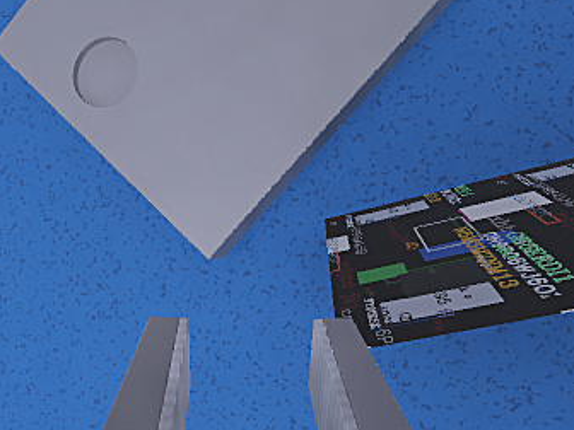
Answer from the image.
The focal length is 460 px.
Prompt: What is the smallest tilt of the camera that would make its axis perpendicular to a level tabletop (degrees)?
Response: 9 degrees

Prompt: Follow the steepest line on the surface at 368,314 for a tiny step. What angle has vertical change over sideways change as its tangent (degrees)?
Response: 67 degrees

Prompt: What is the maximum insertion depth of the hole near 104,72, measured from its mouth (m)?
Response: 0.004 m

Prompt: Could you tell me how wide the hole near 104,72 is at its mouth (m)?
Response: 0.039 m

